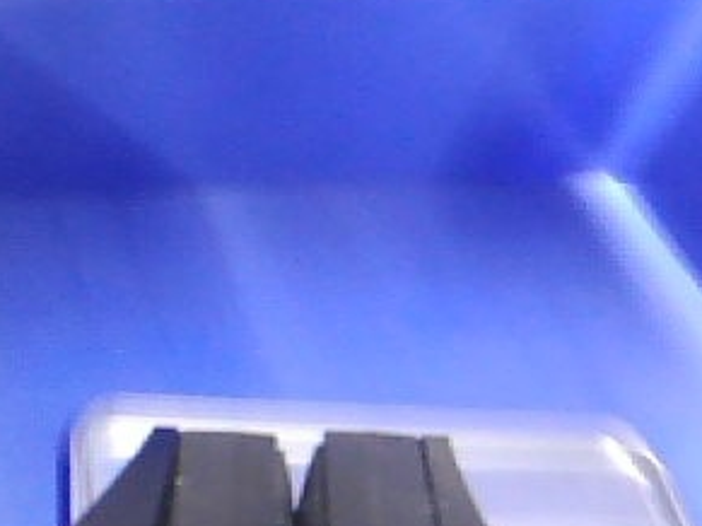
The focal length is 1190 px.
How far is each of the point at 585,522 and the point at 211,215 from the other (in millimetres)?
197

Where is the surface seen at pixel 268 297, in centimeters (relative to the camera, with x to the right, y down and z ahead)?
(-3.4, 1.5, 49.2)

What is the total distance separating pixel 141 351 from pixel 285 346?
0.062 metres

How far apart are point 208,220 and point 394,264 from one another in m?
0.087

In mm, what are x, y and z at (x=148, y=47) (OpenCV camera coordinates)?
(-76, -81, 444)

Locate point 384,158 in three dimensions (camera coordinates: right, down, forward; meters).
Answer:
(0.015, -0.049, 0.552)

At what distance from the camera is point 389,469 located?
0.361ft

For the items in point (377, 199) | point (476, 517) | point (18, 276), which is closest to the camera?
point (476, 517)

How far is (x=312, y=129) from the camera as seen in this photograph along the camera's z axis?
1.695ft

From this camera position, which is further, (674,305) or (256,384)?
(674,305)

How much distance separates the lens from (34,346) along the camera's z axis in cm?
43.0

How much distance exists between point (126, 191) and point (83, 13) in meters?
0.097

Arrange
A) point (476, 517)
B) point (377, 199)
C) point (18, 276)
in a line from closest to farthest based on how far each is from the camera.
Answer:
point (476, 517)
point (18, 276)
point (377, 199)

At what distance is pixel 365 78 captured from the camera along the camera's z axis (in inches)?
19.99

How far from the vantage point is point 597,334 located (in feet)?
1.800

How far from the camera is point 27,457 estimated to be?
0.397 m

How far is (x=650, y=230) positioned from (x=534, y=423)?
0.163 meters

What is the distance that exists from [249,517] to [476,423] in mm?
387

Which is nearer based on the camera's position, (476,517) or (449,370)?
(476,517)

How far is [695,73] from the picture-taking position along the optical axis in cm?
57.7

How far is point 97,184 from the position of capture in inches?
19.10

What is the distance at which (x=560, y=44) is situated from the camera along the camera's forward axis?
54.4 centimetres
